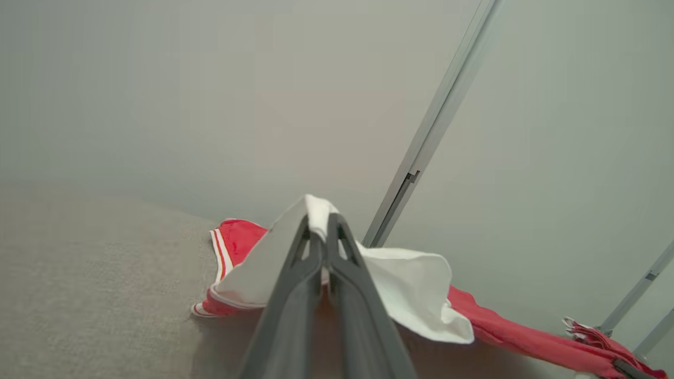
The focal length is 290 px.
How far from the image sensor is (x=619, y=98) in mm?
744

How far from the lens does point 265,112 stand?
2.072ft

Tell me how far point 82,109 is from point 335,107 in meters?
0.53

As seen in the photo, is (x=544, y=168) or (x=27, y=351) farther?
(x=544, y=168)

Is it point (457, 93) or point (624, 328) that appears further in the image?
point (624, 328)

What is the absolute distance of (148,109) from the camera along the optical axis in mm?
593

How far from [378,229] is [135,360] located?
65.3cm

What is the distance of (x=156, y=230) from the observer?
321mm

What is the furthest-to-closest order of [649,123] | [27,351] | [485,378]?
1. [649,123]
2. [485,378]
3. [27,351]

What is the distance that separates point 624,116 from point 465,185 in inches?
18.52

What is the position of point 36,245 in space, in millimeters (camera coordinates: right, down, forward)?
(-262, 49, 238)

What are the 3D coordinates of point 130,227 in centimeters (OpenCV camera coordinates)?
(-22.5, 4.2, 31.1)

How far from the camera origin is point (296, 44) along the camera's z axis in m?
0.59

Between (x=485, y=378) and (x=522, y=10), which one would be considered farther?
(x=522, y=10)

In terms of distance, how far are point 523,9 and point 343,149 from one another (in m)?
0.51

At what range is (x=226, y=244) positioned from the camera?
0.34m

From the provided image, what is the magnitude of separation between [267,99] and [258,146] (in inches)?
4.21

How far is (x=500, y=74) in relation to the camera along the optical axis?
2.253 ft

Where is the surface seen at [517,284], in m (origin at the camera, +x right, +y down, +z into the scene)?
(0.569, 0.301, 0.935)

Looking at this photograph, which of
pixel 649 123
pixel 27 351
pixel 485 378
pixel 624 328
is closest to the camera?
pixel 27 351

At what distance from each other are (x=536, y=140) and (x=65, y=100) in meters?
1.10

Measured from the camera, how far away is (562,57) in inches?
27.11

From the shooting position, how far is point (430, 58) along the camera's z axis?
0.64 m
